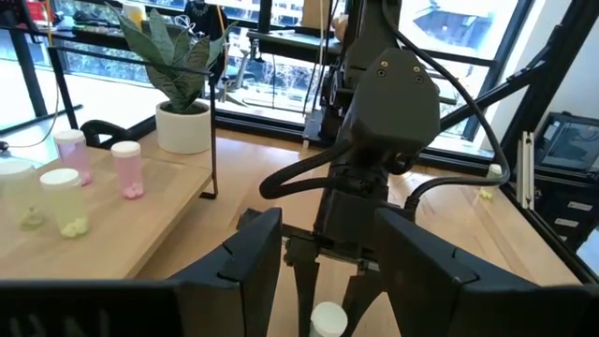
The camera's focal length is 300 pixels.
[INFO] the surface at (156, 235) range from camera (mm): 299
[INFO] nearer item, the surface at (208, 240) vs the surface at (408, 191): surface at (208, 240)
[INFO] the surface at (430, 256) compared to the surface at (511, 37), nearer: surface at (430, 256)
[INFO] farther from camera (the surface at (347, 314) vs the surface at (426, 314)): surface at (347, 314)
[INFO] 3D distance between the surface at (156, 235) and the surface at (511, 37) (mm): 3364
